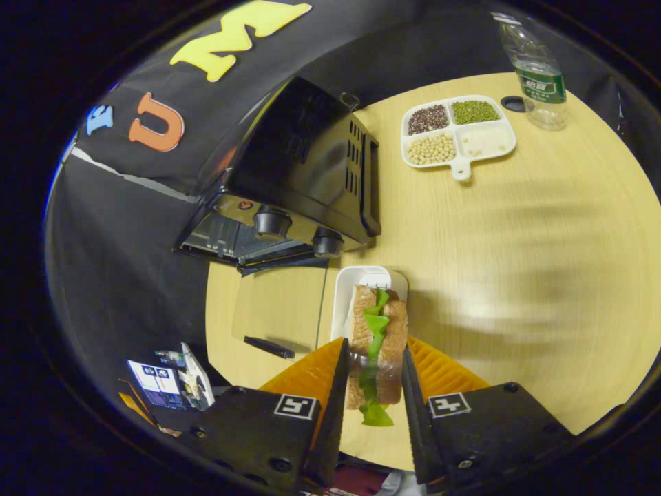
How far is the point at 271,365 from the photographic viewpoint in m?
0.378

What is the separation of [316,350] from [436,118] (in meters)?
0.351

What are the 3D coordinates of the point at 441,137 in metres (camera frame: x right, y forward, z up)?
(0.139, 0.233, 0.170)

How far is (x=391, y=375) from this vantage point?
0.361 ft

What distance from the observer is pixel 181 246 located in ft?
1.229

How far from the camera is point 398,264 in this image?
0.817ft

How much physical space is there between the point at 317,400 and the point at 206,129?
774mm

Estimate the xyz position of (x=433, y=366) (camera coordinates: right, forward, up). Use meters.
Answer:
(0.051, 0.092, -0.072)

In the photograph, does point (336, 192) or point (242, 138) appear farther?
point (336, 192)

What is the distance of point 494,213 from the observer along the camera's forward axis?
7.17 inches

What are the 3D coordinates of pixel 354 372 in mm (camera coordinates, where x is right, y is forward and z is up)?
(12, 118, -88)

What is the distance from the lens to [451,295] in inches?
7.65

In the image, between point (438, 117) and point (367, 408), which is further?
point (438, 117)

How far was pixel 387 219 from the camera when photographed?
27.9 centimetres

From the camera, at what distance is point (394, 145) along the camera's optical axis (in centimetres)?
30.8

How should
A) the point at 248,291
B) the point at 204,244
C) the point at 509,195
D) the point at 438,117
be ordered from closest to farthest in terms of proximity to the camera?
the point at 509,195
the point at 438,117
the point at 204,244
the point at 248,291

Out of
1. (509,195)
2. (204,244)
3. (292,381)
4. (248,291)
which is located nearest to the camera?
(292,381)

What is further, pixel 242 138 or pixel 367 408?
pixel 242 138

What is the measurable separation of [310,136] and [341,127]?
0.075 metres

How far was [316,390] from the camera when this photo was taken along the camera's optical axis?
81 mm

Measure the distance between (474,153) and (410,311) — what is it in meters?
0.225

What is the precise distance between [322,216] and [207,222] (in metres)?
0.335

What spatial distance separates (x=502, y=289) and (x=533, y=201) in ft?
0.369
